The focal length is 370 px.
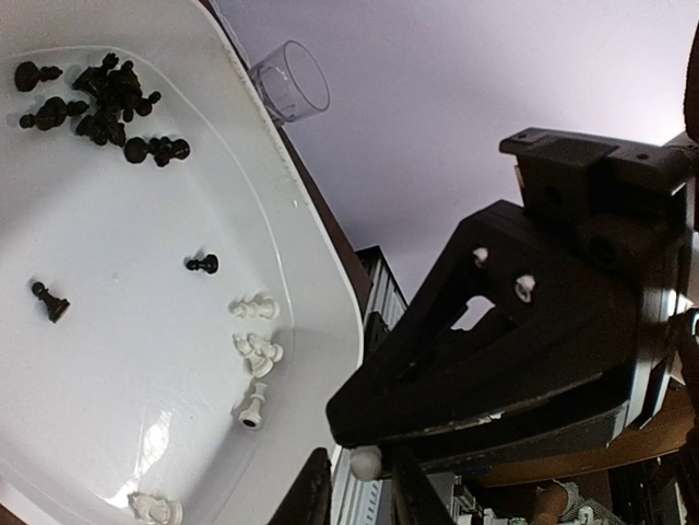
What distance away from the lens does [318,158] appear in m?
0.52

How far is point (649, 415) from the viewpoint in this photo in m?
0.10

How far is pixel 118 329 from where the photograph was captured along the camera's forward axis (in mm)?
195

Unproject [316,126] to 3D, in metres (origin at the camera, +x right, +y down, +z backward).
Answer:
(-0.061, -0.207, -0.489)

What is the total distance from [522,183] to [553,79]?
0.42 meters

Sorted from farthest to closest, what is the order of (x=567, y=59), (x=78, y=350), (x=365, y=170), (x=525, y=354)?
1. (x=365, y=170)
2. (x=567, y=59)
3. (x=78, y=350)
4. (x=525, y=354)

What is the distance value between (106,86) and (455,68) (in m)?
0.39

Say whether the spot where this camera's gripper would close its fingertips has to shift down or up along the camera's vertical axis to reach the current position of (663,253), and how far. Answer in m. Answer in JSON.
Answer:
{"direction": "up", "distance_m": 0.057}

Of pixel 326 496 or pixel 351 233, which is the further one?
pixel 351 233

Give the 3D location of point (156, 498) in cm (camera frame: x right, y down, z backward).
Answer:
(-12.9, 14.3, -18.0)

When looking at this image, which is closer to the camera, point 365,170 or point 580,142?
point 580,142

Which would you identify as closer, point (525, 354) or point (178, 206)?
point (525, 354)

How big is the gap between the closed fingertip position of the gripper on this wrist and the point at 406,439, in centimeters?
1.4

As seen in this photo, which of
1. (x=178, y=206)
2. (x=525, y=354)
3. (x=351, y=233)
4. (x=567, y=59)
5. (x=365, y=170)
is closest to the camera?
(x=525, y=354)

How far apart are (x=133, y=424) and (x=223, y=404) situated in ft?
0.27

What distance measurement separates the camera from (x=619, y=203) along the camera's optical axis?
0.07 m

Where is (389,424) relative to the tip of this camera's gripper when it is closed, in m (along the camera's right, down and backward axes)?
(0.006, -0.016, 0.008)

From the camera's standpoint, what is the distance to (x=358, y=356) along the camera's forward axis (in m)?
0.31

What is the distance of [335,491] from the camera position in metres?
0.36

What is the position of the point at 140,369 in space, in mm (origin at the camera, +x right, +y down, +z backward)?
(-141, 61, -203)

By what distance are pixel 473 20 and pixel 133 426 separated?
1.723 ft

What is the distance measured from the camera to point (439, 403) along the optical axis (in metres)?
0.08

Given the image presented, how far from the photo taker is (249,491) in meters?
0.22

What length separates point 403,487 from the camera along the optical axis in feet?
0.24

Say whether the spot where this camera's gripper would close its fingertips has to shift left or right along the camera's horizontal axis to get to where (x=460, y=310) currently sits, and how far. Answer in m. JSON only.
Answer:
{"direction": "right", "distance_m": 0.030}

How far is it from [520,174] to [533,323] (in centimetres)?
4.8

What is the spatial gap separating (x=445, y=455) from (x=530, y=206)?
0.253ft
